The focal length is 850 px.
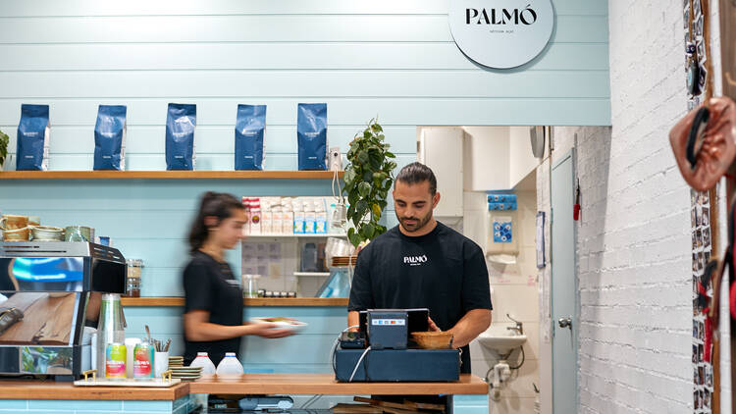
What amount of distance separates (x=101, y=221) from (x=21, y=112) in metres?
0.73

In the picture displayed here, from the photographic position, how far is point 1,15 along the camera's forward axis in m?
4.69

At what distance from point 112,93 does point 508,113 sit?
2144mm

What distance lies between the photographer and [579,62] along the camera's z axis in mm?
4605

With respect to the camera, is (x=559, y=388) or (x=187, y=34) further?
(x=559, y=388)

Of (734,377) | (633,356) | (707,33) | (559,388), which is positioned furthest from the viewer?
(559,388)

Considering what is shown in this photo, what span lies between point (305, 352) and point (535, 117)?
1.75m

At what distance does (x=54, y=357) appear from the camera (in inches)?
107

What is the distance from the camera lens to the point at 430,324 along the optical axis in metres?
2.94

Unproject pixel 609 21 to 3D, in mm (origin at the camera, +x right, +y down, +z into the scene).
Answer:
(1304, -1002, 4590)

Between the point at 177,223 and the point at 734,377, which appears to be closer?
the point at 734,377

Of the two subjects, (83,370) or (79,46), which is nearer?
(83,370)

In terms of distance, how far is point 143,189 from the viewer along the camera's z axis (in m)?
4.54

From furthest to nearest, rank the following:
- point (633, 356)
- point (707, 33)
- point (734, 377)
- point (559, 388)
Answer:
point (559, 388)
point (633, 356)
point (707, 33)
point (734, 377)

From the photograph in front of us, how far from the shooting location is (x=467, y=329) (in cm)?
329

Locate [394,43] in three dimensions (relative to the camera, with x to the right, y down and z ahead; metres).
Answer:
(0.15, -0.89, 4.63)

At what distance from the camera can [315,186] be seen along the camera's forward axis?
4.49m

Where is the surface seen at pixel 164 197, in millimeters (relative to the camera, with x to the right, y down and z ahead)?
(-1085, -50, 4535)

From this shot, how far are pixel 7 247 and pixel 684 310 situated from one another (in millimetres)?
2528

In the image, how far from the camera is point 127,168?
4.55m

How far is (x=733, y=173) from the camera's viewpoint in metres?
1.71

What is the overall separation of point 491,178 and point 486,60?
3039 mm

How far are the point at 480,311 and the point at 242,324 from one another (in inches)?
36.4
